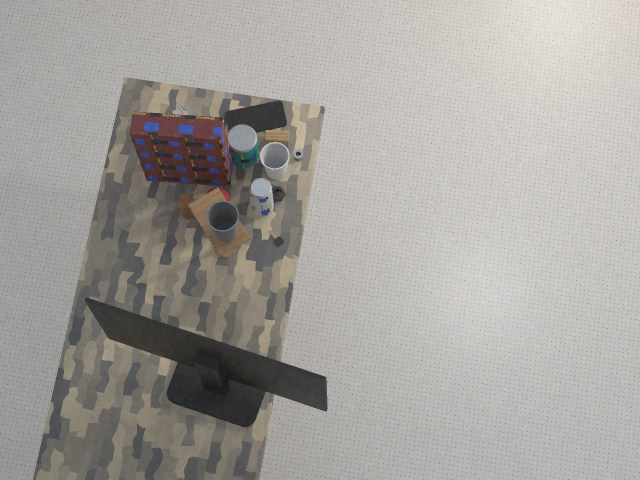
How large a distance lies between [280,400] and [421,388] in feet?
1.299

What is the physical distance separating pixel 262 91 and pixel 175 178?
0.853 meters

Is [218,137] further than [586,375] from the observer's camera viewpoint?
No

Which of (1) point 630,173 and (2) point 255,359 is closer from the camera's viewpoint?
(2) point 255,359

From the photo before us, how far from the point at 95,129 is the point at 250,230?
3.142ft

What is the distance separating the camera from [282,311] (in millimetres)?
3313

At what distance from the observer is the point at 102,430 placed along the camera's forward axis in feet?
10.591

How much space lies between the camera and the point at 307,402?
10.241 ft

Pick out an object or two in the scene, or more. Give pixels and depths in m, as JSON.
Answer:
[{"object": "can", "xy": [261, 196], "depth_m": 3.263}, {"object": "cup", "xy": [275, 159], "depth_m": 3.421}]

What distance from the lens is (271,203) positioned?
333.5 cm

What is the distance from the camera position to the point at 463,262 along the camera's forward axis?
399.1 centimetres

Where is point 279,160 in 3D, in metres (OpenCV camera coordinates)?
(-0.100, -0.197, 3.423)

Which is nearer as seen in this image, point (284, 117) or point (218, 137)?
point (218, 137)

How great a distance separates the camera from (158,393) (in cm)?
325.4

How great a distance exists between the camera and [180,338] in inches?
115.37

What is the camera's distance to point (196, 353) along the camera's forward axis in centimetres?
302.3

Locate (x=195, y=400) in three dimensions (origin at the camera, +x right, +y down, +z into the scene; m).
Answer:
(-0.291, 0.375, 3.238)

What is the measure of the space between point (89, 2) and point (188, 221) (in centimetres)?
118.3
